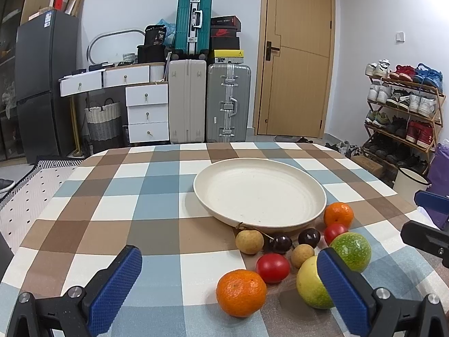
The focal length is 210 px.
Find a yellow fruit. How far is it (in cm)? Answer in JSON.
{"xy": [248, 241], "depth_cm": 24.9}
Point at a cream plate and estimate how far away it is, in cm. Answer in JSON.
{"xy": [266, 195], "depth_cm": 38.6}
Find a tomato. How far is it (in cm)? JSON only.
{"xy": [273, 267], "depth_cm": 21.3}
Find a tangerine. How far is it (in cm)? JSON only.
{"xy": [241, 290], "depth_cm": 17.0}
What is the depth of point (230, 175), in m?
0.433
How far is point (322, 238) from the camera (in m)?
0.292
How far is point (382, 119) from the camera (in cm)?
158.9
